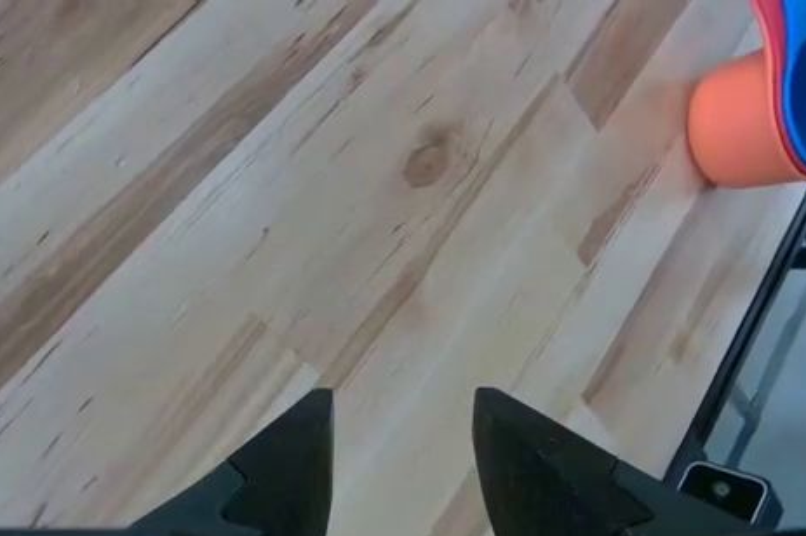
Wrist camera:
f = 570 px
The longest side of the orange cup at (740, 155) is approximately 7.6 cm.
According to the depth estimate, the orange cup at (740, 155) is 33.4 cm from the camera.
